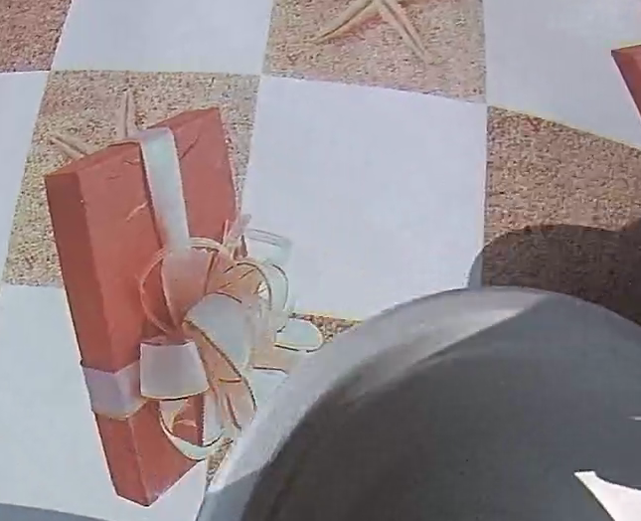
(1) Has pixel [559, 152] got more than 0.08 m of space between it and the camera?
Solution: Yes.
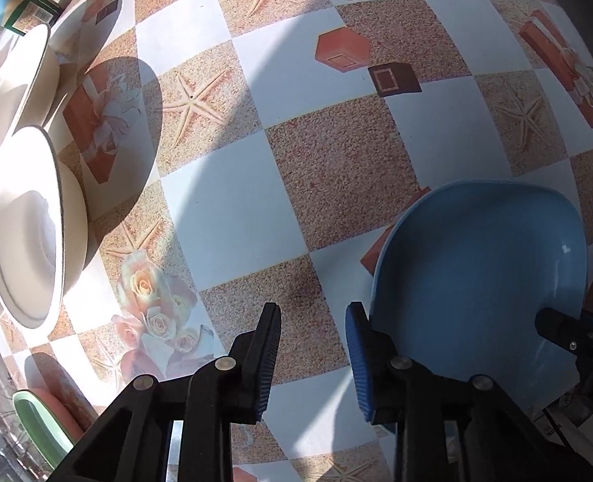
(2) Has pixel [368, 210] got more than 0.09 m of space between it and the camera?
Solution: Yes.
